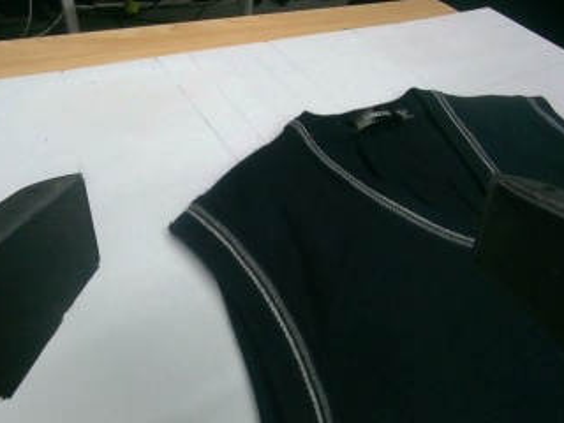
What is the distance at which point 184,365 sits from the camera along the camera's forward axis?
17.2cm

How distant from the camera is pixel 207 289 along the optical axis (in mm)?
200

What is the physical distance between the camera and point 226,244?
0.691ft

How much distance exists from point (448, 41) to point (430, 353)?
0.431 m

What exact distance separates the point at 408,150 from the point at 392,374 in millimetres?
186

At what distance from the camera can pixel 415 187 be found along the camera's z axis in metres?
0.281

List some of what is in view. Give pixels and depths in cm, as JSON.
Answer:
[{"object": "vest", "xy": [386, 291], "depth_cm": 21.6}]

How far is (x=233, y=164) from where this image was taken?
10.53 inches

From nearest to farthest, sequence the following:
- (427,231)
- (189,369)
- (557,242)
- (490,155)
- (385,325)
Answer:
(557,242)
(189,369)
(385,325)
(427,231)
(490,155)

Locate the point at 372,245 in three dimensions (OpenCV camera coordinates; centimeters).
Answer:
(5.5, 2.1, 23.5)

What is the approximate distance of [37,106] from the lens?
0.882 ft

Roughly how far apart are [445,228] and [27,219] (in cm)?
24.4

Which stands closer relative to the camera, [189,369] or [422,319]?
[189,369]

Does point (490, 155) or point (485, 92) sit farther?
point (485, 92)

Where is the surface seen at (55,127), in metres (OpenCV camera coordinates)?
(-0.157, -0.058, 0.258)

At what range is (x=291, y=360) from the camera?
0.585 feet

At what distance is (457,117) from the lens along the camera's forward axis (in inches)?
13.99

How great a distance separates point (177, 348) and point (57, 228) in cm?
12.0
